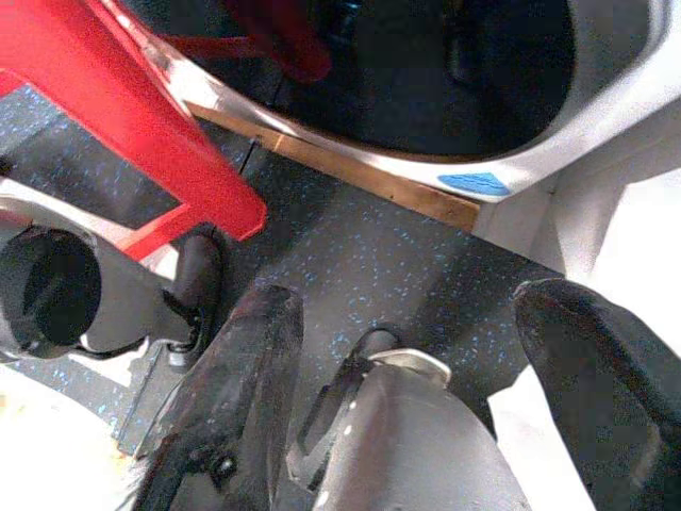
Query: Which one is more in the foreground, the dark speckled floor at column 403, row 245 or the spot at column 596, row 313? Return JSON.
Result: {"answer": "spot at column 596, row 313"}
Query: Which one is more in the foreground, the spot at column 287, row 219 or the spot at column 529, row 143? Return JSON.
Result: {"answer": "spot at column 529, row 143"}
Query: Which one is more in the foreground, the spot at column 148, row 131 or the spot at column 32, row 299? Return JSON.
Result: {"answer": "spot at column 32, row 299"}
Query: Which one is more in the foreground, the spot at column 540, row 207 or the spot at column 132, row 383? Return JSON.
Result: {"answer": "spot at column 132, row 383"}
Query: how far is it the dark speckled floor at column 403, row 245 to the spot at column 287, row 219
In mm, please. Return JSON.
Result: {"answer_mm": 174}
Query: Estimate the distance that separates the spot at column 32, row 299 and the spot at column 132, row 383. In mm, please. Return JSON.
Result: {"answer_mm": 441}
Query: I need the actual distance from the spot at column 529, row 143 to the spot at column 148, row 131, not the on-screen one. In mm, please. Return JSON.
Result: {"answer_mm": 339}
